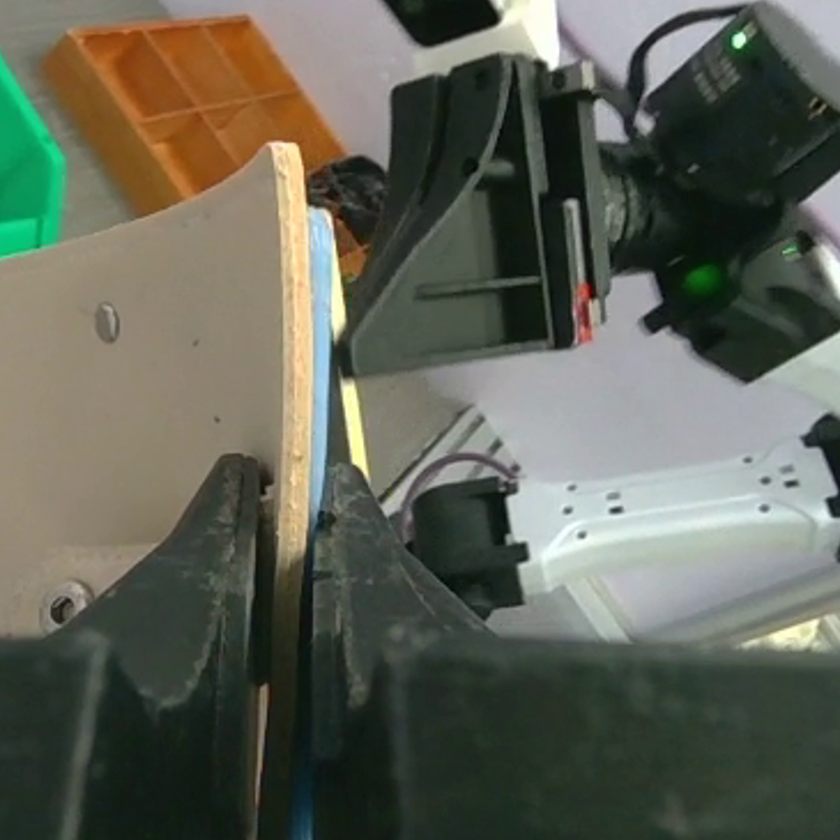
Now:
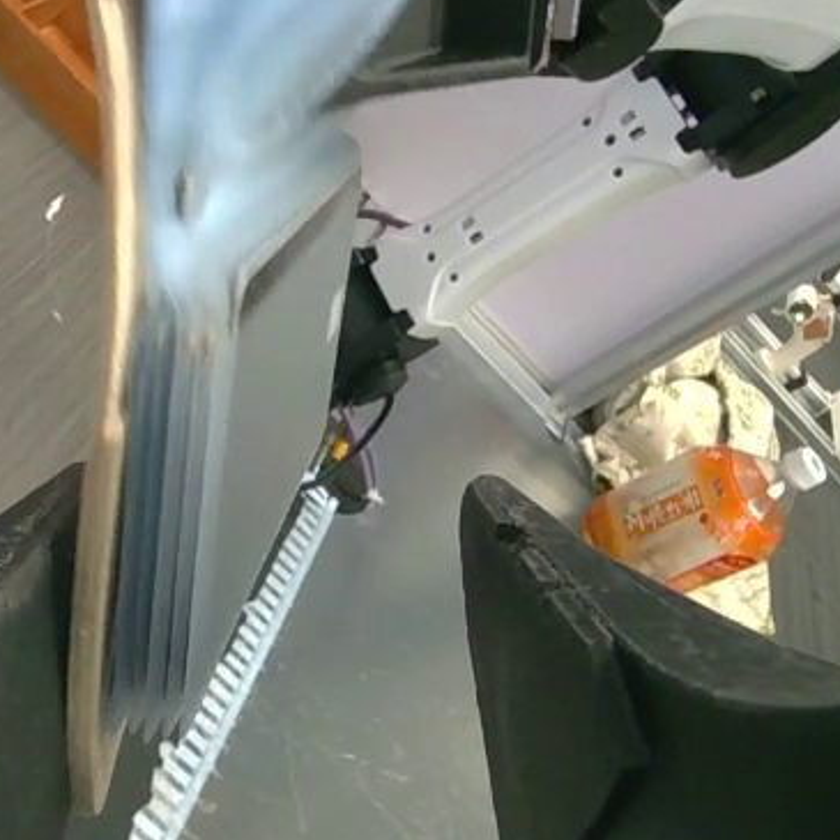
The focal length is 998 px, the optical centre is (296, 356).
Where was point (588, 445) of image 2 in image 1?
hidden
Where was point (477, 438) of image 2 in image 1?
hidden
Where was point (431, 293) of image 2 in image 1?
[556, 539]
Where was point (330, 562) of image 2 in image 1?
hidden
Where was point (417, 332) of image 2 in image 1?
[531, 569]
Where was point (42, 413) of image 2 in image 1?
hidden
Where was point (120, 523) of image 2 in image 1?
moved
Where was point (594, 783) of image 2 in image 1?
on the gripper
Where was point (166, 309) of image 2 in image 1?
moved
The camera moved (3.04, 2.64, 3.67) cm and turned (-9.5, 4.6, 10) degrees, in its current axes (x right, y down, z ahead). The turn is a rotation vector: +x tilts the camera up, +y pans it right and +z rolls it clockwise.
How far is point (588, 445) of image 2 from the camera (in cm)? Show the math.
In image 1: hidden, so can't triangulate
Depth by eye ~ 96.6 cm
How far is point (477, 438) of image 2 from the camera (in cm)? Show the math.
In image 1: hidden, so can't triangulate
Depth by eye ~ 87.1 cm
